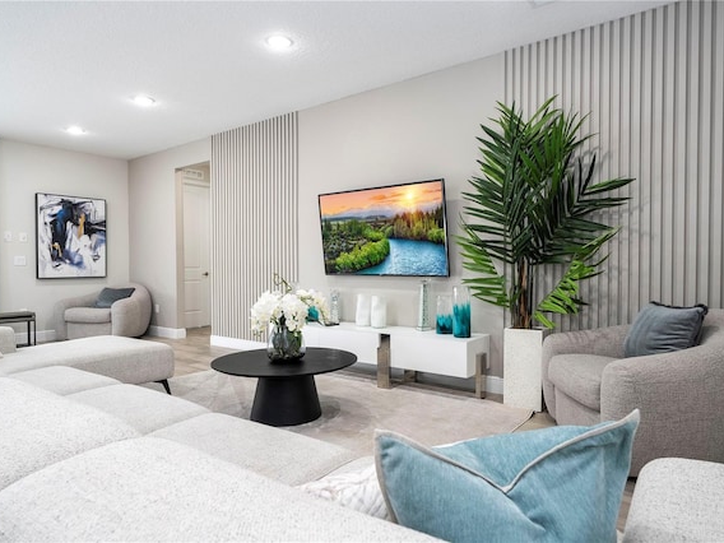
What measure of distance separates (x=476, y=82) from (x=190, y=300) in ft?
17.0

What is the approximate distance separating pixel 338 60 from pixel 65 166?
4705mm

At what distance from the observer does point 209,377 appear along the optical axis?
13.4ft

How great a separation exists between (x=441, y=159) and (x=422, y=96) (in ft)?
1.94

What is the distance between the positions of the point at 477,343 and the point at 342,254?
5.10ft

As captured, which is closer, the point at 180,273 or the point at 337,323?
the point at 337,323

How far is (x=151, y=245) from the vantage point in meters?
6.67

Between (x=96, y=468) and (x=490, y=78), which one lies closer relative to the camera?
(x=96, y=468)

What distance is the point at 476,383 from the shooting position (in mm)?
3503

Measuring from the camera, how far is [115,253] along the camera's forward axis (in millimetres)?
6860

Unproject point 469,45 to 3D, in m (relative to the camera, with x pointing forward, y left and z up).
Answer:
(3.37, -0.78, 1.65)

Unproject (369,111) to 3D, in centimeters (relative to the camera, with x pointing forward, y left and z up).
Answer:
(427, -7, 146)

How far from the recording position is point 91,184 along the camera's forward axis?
21.7ft

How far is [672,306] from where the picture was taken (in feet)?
8.62

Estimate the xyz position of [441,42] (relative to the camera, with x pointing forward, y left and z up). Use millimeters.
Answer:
(3328, -572, 1639)

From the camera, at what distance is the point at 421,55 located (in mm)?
3525

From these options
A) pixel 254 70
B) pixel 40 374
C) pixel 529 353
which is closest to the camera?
pixel 40 374

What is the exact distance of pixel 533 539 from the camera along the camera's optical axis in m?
0.56

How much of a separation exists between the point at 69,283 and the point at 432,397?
5404 millimetres

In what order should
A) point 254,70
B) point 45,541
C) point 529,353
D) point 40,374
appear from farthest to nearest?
point 254,70, point 529,353, point 40,374, point 45,541

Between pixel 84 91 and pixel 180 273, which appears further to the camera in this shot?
pixel 180 273

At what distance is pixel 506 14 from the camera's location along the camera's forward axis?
9.70 ft

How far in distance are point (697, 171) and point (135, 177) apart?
6.80 m
